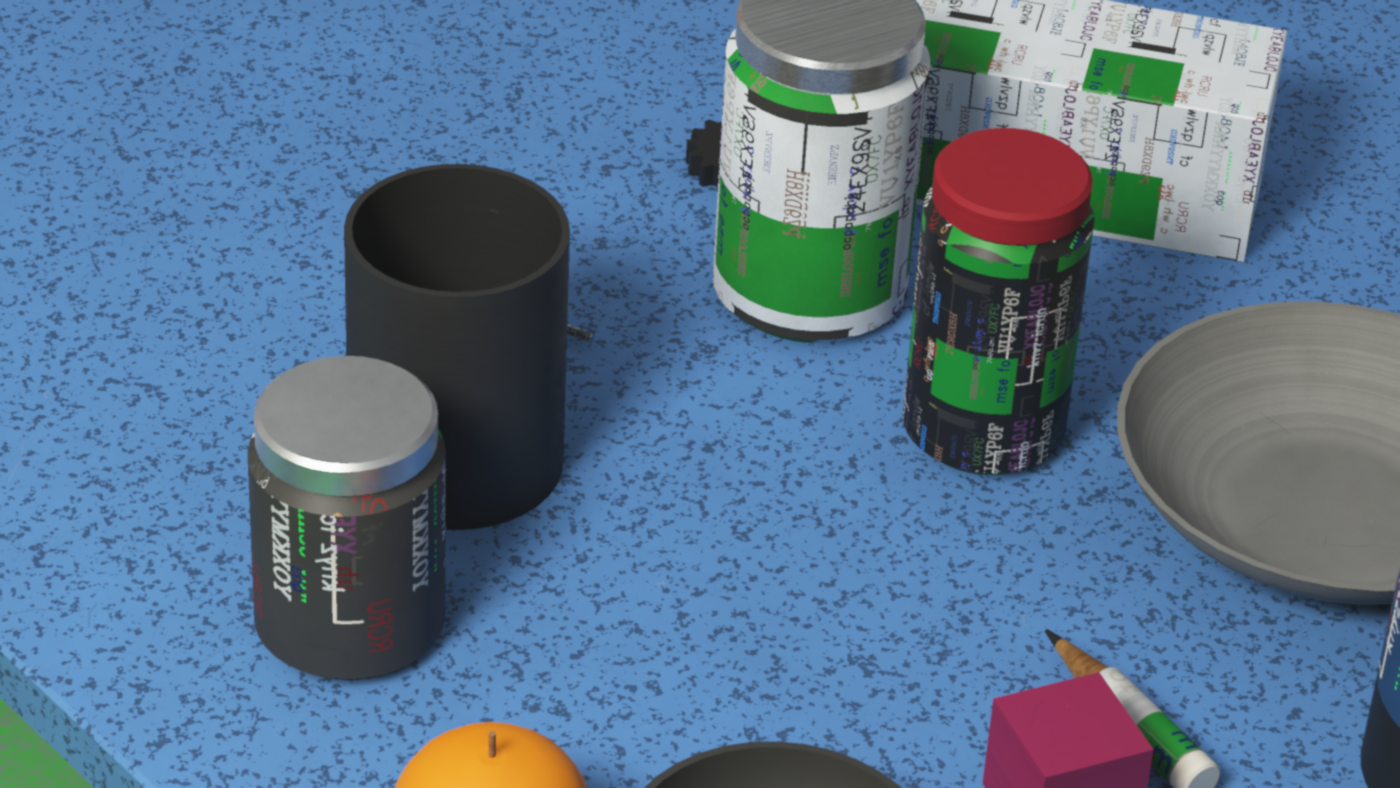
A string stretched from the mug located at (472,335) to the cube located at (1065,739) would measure 0.9 feet.
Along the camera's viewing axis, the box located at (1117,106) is 5.1 feet out.
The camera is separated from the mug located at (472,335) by 4.5 feet.
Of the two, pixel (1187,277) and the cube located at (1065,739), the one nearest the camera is the cube located at (1065,739).
